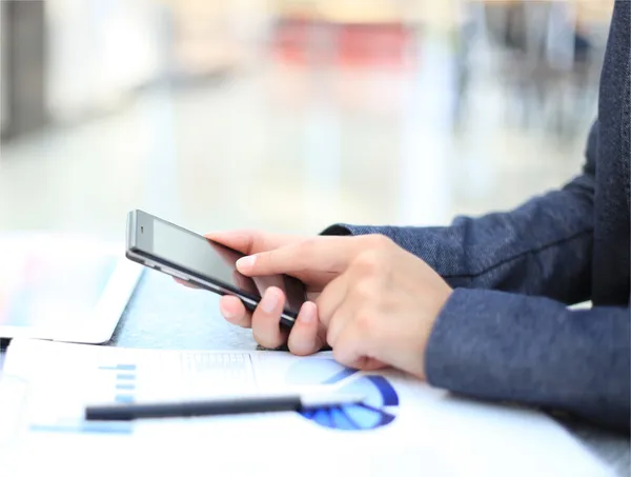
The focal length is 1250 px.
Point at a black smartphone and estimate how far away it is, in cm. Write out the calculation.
Position in the image: (203, 263)
Endpoints: (127, 230), (300, 305)
Span in the image = sqrt((300 - 127)^2 + (305 - 230)^2) = 189 px
Physical span: about 10.7 cm
Depth = focal length * physical span / span in the image = 1250 * 10.7 / 189 = 70.8 cm
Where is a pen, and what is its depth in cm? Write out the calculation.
Position in the image: (216, 406)
Endpoints: (85, 413), (363, 398)
Span in the image = sqrt((363 - 85)^2 + (413 - 398)^2) = 278 px
Physical span: about 13.9 cm
Depth = focal length * physical span / span in the image = 1250 * 13.9 / 278 = 62.5 cm
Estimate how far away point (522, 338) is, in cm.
64.1
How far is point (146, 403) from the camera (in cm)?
62.2
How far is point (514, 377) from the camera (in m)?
0.636
